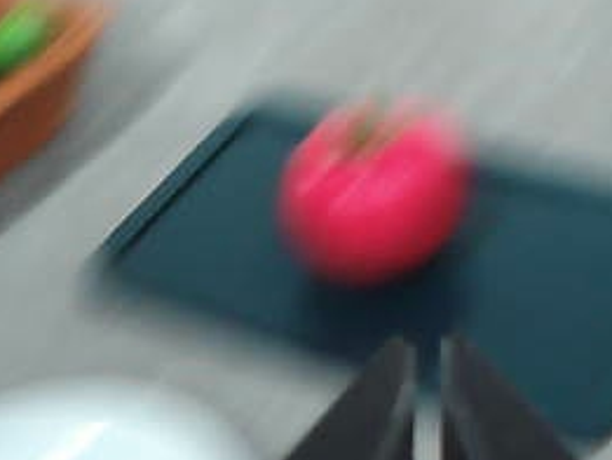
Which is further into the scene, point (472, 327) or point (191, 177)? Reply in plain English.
point (191, 177)
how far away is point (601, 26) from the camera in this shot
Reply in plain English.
That's 64.7 cm.
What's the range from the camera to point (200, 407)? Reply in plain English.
The depth is 46.9 cm.
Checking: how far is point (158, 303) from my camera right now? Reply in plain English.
The depth is 51.2 cm.
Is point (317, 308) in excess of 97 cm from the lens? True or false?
false
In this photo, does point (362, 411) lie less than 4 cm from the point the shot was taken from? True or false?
false
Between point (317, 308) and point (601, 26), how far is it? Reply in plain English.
Approximately 28.7 cm.
